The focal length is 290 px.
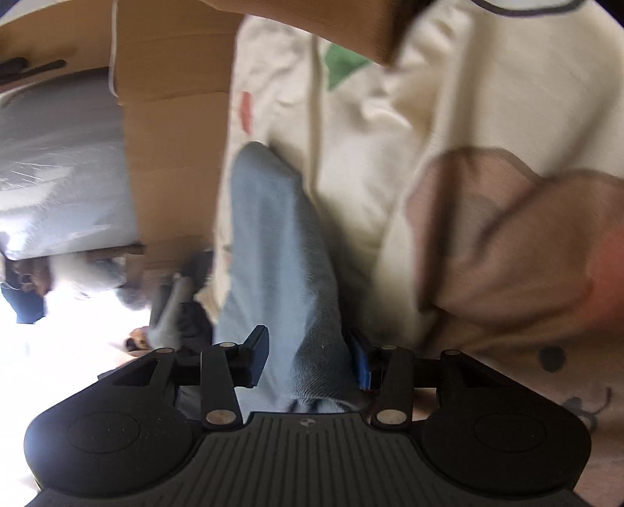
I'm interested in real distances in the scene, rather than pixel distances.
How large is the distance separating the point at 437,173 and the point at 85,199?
0.777 metres

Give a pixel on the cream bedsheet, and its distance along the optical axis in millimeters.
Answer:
(449, 156), 86 millimeters

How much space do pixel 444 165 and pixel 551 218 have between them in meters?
0.041

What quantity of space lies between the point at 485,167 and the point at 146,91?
0.494 m

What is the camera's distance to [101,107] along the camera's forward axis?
43.4 centimetres

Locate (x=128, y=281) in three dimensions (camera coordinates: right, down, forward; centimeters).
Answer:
(-63.4, 5.7, 87.5)

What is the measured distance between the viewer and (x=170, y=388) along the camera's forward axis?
66mm

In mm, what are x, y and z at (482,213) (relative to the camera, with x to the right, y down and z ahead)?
(58, -17, 85)

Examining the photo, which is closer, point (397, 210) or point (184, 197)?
point (397, 210)

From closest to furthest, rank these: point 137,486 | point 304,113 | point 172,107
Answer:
point 137,486 → point 304,113 → point 172,107

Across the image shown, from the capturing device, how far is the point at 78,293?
0.743m

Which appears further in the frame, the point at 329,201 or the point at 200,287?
the point at 200,287

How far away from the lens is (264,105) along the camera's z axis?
0.953 feet

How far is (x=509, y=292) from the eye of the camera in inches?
3.47

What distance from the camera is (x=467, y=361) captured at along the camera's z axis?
7.8 cm

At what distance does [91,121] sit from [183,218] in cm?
38.4

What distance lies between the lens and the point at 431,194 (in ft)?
0.313

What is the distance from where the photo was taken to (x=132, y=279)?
87.8cm
